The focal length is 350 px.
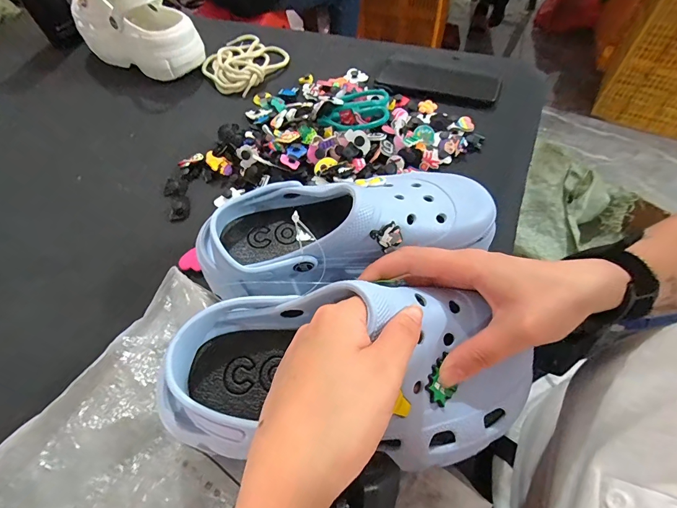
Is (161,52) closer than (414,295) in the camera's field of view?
No

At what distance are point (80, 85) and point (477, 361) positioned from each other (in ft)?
2.257

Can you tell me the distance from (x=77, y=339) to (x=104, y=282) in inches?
2.37

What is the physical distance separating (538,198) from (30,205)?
872 mm

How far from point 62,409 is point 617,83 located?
2.036 metres

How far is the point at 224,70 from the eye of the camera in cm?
52.2

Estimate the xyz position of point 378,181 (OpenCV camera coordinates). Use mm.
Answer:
(34, -61, 297)

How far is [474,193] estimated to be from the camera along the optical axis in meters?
0.293

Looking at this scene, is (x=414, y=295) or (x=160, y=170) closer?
(x=414, y=295)

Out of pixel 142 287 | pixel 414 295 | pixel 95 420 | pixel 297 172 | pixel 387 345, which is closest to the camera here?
pixel 387 345

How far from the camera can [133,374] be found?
0.291 meters

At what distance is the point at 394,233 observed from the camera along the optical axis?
0.252 meters

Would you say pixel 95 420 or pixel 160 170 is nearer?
pixel 95 420

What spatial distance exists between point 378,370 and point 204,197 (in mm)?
329

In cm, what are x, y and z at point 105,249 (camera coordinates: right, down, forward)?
(-25.6, -0.4, 38.7)

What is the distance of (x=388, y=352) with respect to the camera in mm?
167

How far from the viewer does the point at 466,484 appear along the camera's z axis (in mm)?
246

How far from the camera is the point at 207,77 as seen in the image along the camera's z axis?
1.759 ft

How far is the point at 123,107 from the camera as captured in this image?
0.514 m

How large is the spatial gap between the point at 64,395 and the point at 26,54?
2.121 ft

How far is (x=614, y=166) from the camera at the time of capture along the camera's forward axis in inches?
56.48

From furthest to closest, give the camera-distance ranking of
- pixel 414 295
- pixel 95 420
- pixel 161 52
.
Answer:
1. pixel 161 52
2. pixel 95 420
3. pixel 414 295

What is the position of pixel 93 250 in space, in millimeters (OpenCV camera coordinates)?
(-272, -4, 389)
